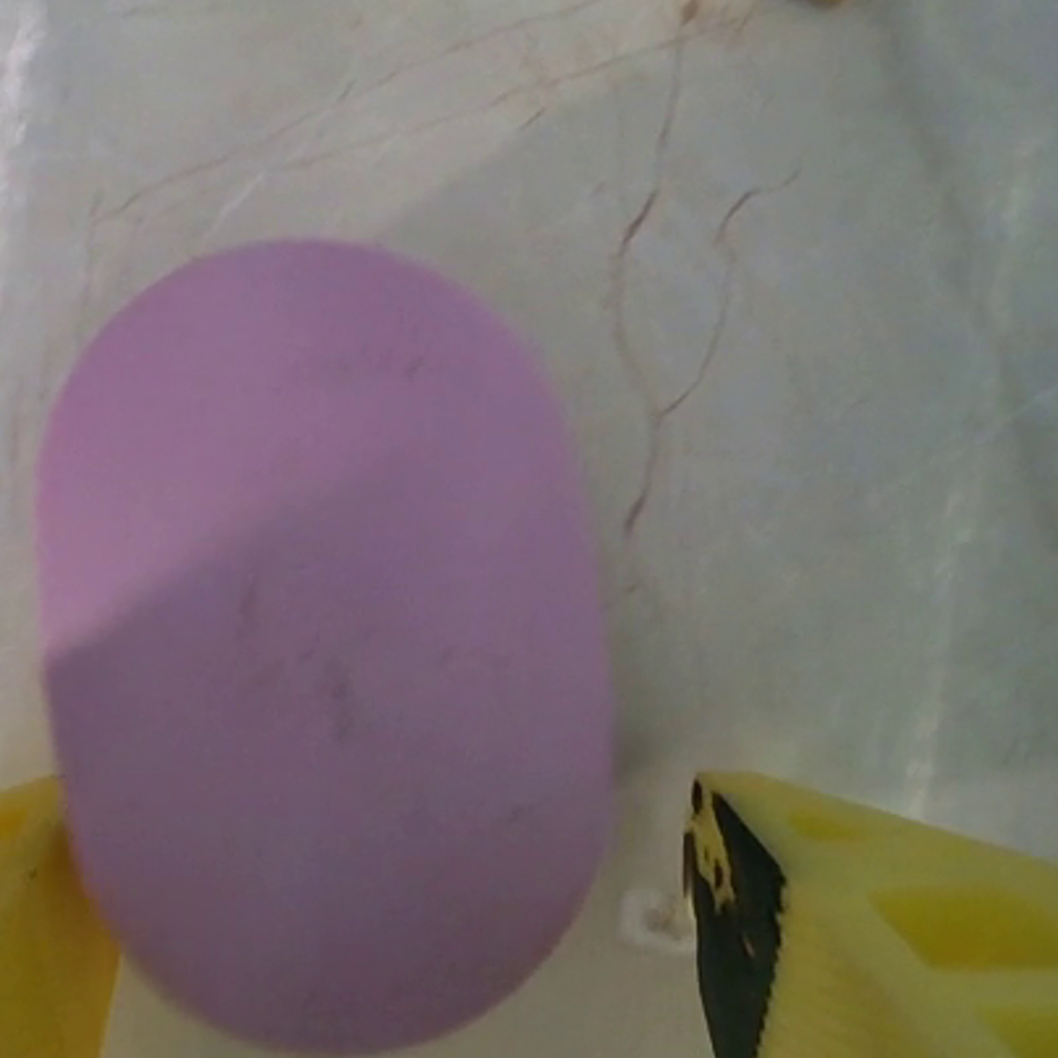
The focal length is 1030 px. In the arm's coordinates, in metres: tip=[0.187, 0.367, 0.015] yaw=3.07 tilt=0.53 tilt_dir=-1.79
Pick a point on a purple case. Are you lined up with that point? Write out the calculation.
Purple case: pixel (328, 624)
Going straight down, the gripper lands at: (407, 829)
Offset right in the picture ≈ -0.007 m
Offset up in the picture ≈ 0.022 m
Picture right, in the arm's axes = (cos(yaw), sin(yaw)) = (cos(3.07), sin(3.07)) = (-0.997, 0.072)
Picture up, in the arm's axes = (-sin(yaw), cos(yaw)) = (-0.072, -0.997)
Move = offset right × picture right + offset up × picture up = -0.007 × (-0.997, 0.072) + 0.022 × (-0.072, -0.997) = (0.005, -0.022) m
Goal = tip + move = (0.187, 0.367) + (0.005, -0.022) = (0.192, 0.345) m
Distance to move = √(0.005² + (-0.022)²) = 0.023 m
Lined up (within 0.02 m)? 0.023 ≥ 0.02, so no
